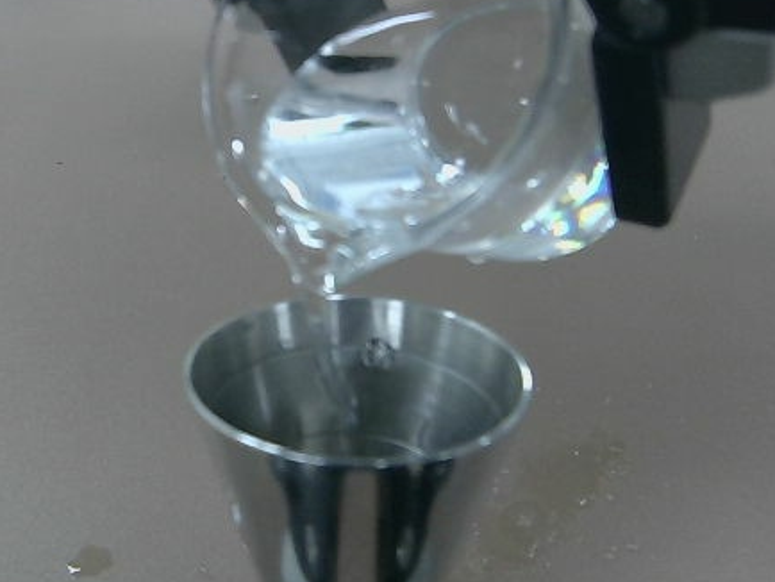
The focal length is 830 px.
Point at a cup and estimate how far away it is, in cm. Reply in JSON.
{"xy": [361, 415], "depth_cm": 13.2}
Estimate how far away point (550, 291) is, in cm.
36.7
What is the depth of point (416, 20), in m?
0.115
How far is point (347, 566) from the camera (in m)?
0.106
